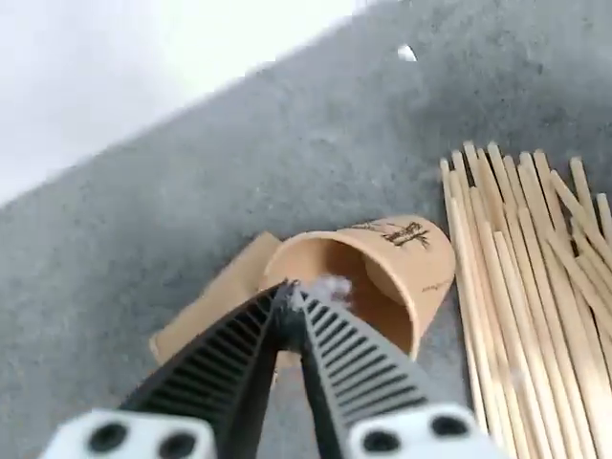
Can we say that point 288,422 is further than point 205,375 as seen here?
Yes

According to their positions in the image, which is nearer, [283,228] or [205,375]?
[205,375]

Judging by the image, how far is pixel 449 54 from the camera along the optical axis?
0.882 ft

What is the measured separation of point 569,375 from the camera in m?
0.22

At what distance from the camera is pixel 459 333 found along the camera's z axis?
0.24 metres

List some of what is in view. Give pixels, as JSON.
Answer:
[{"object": "brown paper cup", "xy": [383, 278]}]

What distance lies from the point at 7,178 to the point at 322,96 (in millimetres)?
262

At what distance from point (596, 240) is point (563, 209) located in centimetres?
2.2

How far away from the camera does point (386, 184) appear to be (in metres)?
0.27

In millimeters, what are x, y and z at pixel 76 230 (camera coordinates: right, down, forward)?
(-179, 2, 337)

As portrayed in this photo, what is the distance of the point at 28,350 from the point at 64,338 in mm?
36

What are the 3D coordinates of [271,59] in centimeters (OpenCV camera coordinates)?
(-2.5, -12.1, 31.0)

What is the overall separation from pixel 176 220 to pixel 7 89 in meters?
0.13

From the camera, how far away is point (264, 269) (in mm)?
218

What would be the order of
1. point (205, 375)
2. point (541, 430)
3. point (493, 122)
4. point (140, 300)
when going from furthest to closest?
point (140, 300), point (493, 122), point (541, 430), point (205, 375)

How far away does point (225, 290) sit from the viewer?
0.22 metres

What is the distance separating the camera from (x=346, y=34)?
0.29m

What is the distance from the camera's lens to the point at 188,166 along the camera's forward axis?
0.32 m
